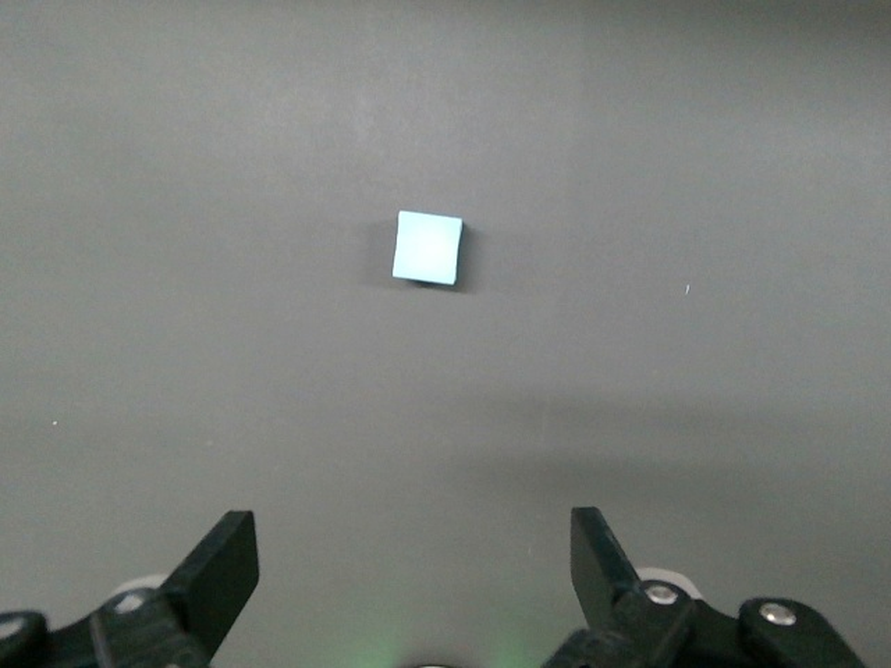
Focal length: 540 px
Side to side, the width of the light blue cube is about 5.6 cm.
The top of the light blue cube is 6.2 cm above the tabletop.
